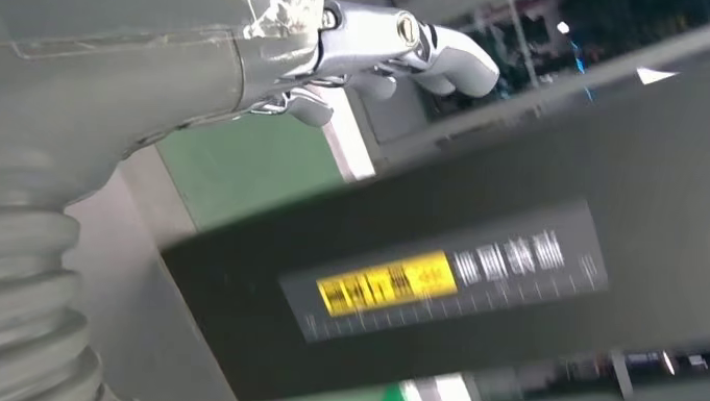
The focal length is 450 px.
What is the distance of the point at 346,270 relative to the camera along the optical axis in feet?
0.952

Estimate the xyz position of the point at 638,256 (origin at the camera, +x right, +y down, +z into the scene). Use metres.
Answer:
(0.148, 0.029, 0.223)

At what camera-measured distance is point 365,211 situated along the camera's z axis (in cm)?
27.4

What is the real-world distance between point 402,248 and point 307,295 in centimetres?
8.1

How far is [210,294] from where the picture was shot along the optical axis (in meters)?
0.342

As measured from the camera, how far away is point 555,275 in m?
0.241

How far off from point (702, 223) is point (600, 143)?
0.208 ft

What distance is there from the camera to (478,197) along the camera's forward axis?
0.245 m

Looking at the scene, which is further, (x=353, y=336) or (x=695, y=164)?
(x=353, y=336)

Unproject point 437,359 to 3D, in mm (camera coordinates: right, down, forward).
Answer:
(53, 103, 284)

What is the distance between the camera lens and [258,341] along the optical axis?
1.109 feet

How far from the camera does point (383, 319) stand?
0.290 meters

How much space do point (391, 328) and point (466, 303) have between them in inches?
2.14

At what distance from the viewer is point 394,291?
0.281 m

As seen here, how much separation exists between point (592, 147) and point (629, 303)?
8.8 centimetres

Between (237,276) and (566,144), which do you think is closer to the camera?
(566,144)

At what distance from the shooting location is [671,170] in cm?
20.8

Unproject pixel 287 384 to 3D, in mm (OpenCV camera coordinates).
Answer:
(-51, 140, 339)

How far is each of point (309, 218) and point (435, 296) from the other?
0.305ft

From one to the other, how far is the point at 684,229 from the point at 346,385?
232 mm

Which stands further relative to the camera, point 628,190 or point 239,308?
point 239,308
